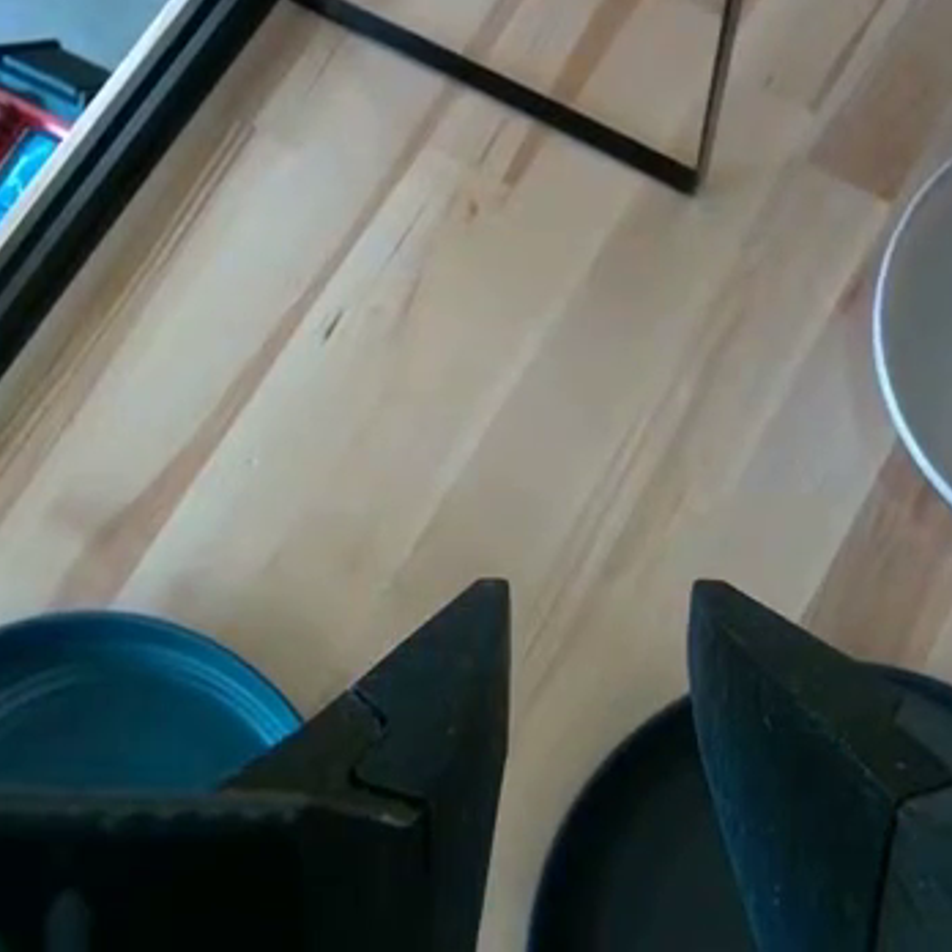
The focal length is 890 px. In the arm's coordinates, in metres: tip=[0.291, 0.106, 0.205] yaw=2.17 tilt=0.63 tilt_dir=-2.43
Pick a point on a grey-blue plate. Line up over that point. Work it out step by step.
Grey-blue plate: at (88, 701)
Going straight down, the gripper lands at: (608, 684)
Gap right in the image ≈ -0.186 m
Gap up in the image ≈ -0.006 m
Image right, in the arm's axes = (cos(yaw), sin(yaw)) = (cos(2.17), sin(2.17)) = (-0.564, 0.826)
Image up, in the arm's axes = (-sin(yaw), cos(yaw)) = (-0.826, -0.564)
Move = gap right * image right + gap up * image up = -0.186 * (-0.564, 0.826) + (-0.006) * (-0.826, -0.564) = (0.110, -0.150) m
Target = tip + move = (0.291, 0.106) + (0.110, -0.150) = (0.401, -0.044) m
Distance to move = sqrt(0.110^2 + (-0.150)^2) = 0.186 m
Lined up to begin with (within 0.02 m)? 0.186 >= 0.02, so no
